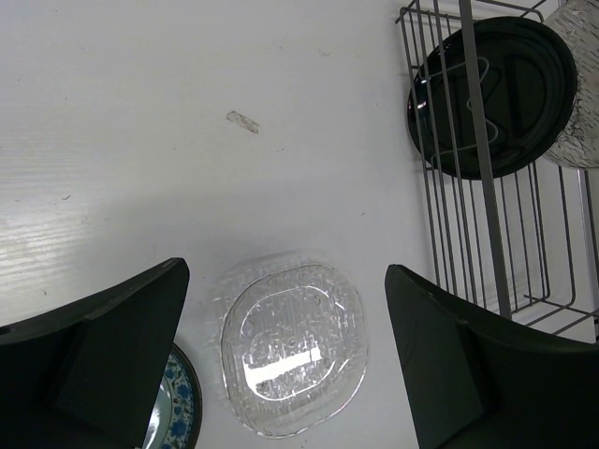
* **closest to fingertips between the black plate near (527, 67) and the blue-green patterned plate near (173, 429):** The blue-green patterned plate
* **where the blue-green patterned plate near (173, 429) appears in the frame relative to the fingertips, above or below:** Below
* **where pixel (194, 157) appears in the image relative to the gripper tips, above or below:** Above
